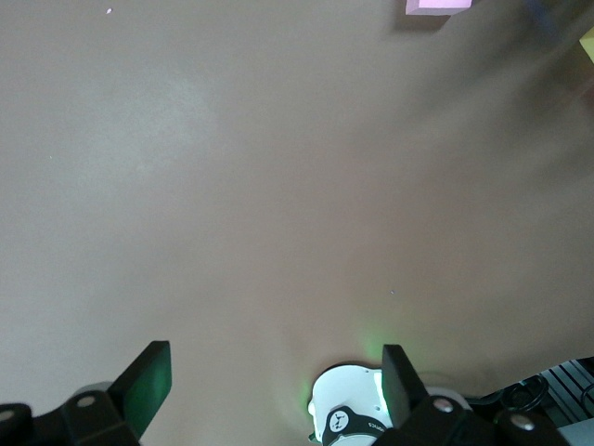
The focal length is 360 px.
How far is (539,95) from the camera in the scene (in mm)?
524

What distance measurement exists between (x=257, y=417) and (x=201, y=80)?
2.247ft

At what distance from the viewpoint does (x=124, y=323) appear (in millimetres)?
681

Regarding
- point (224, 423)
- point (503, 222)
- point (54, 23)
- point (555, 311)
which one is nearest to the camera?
point (54, 23)

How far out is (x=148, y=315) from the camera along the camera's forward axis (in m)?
0.674

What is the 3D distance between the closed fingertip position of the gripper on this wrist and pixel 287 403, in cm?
68.2

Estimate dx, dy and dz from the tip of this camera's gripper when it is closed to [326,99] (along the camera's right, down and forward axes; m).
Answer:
(0.049, -0.248, 0.361)

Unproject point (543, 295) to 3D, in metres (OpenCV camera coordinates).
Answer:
(0.453, 0.128, 0.663)

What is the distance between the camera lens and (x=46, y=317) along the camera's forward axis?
673 mm

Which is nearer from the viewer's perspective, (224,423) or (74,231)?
(74,231)

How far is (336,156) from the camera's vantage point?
558 millimetres

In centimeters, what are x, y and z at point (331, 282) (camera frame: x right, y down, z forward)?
(5.7, 9.9, 64.8)

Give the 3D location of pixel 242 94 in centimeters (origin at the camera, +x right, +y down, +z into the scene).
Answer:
(-8.3, -19.2, 52.1)

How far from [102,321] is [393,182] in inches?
23.24

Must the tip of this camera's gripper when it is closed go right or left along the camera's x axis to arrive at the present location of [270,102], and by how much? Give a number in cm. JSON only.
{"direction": "left", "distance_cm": 3.3}

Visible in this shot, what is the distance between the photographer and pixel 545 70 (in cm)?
51.1

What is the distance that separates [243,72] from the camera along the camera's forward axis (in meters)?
0.509

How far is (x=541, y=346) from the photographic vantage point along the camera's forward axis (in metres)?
0.712

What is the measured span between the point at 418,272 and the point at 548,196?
0.797ft

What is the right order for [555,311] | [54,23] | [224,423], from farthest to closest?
[224,423]
[555,311]
[54,23]

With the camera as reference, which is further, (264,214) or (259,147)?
(264,214)

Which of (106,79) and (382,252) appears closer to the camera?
(106,79)

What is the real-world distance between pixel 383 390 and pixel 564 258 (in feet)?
2.122

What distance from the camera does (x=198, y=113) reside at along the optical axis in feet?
1.742

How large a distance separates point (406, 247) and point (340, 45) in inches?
13.36

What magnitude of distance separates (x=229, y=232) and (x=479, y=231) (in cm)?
42.4

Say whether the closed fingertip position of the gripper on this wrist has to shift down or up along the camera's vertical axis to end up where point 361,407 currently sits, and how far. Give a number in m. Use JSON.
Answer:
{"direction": "down", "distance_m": 0.264}
